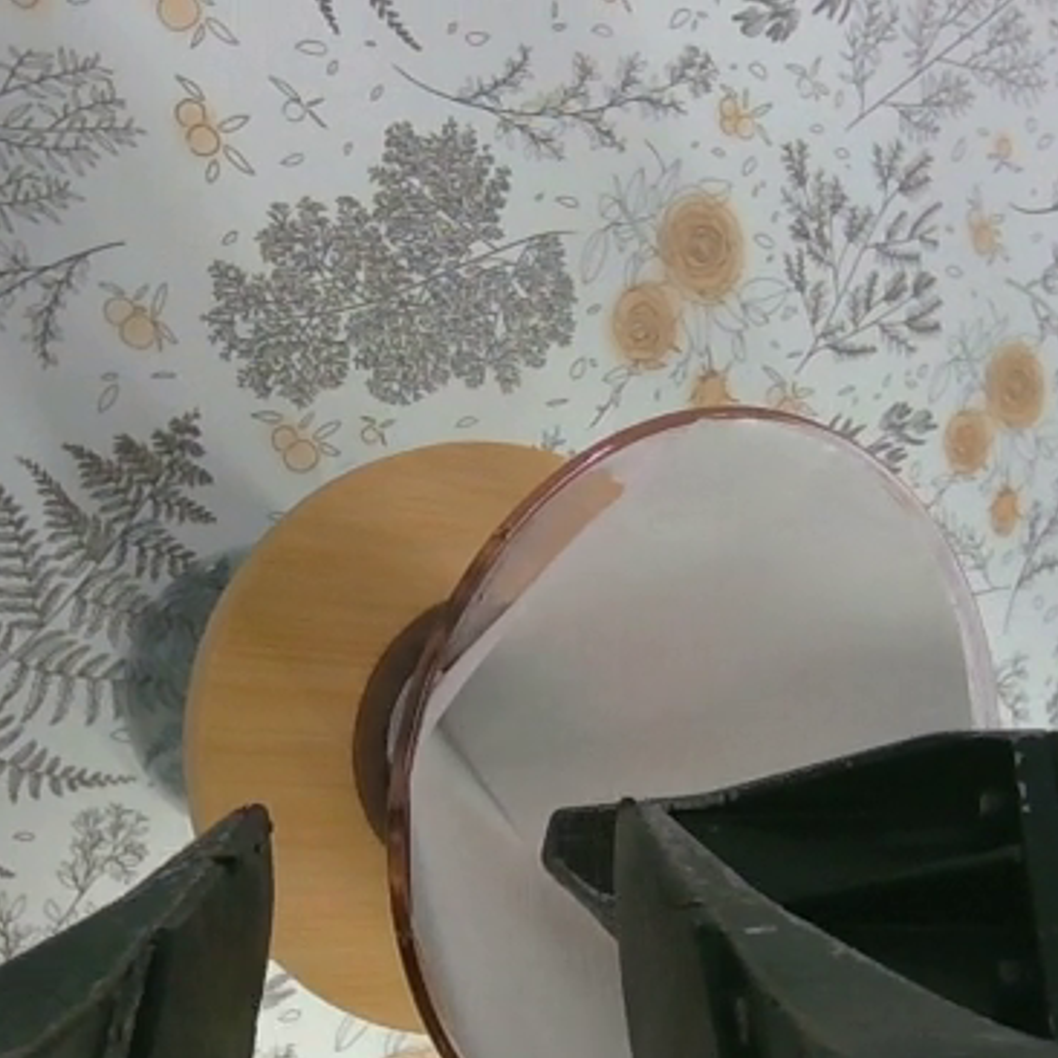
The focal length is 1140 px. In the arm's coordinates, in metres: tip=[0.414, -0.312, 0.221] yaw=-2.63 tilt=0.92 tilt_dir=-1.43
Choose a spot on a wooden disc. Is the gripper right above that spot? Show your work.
Wooden disc: pixel (374, 550)
Where the gripper would land: (282, 783)
Gap right in the picture ≈ 0.017 m
Gap up in the picture ≈ 0.043 m
Picture right, in the arm's axes = (cos(yaw), sin(yaw)) = (cos(-2.63), sin(-2.63)) = (-0.872, -0.490)
Picture up, in the arm's axes = (-sin(yaw), cos(yaw)) = (0.490, -0.872)
Move = gap right × picture right + gap up × picture up = 0.017 × (-0.872, -0.490) + 0.043 × (0.490, -0.872) = (0.006, -0.046) m
Goal = tip + move = (0.414, -0.312) + (0.006, -0.046) = (0.420, -0.358) m
Distance to move = √(0.006² + (-0.046)²) = 0.046 m
Lined up (within 0.02 m)? 0.046 ≥ 0.02, so no
